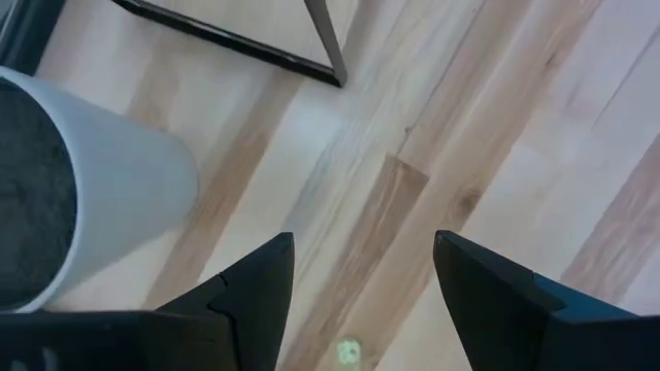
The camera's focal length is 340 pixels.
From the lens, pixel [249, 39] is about 0.238 metres away.
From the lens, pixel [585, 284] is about 0.264 metres away.
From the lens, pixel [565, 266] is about 0.265 metres away.
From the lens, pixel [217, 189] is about 0.294 metres away.
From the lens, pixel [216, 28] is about 0.239 metres away.
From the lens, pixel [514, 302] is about 0.066 metres away.
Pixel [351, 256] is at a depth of 0.284 metres.
